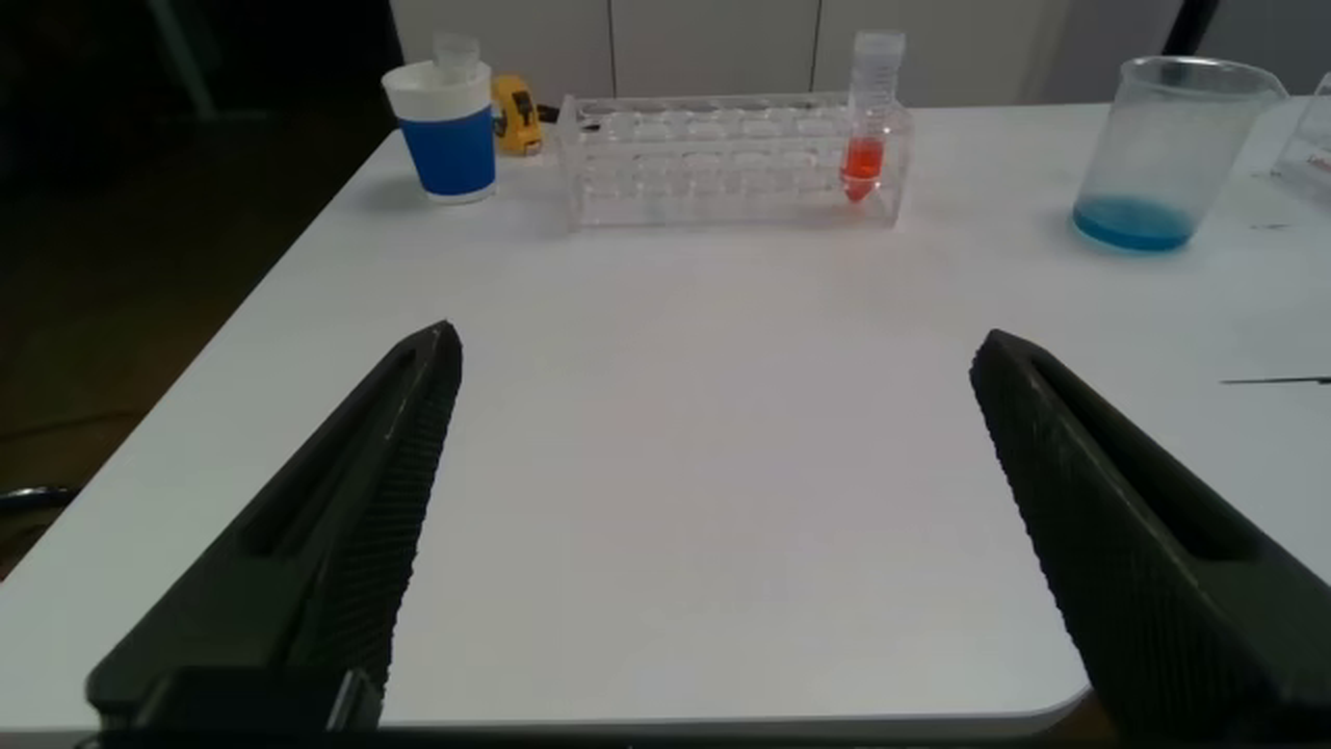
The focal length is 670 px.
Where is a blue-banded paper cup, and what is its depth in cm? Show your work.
Position in the image: (441, 111)
Opposite edges: (436, 70), (443, 201)
Span in pixels = sqrt((443 - 436)^2 + (201 - 70)^2) = 131 px
Physical span: about 9.8 cm
Distance from the camera = focal length * physical span / span in pixels = 670 * 9.8 / 131 = 50.1 cm
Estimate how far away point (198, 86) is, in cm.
301.8
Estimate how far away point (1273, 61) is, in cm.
143.0
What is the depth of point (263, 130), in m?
2.827
